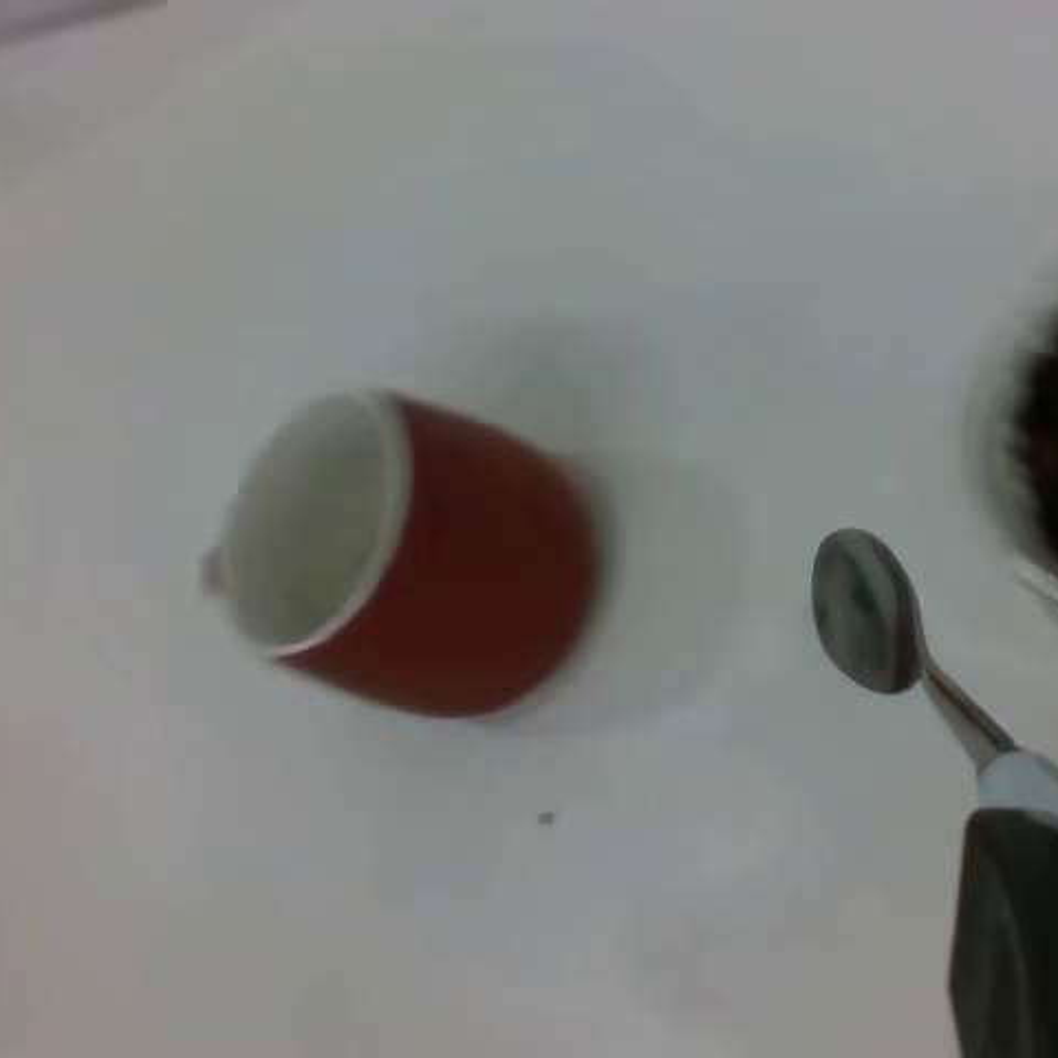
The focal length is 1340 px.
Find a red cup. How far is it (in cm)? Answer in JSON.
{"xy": [406, 556], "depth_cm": 35.2}
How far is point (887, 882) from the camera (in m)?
0.337
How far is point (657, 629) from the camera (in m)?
0.401
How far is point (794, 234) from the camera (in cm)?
41.0
